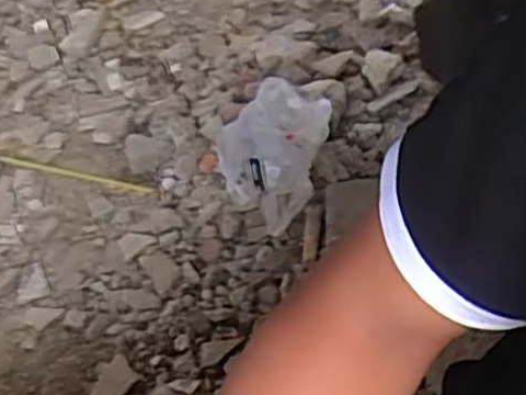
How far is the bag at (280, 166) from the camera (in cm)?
95.5
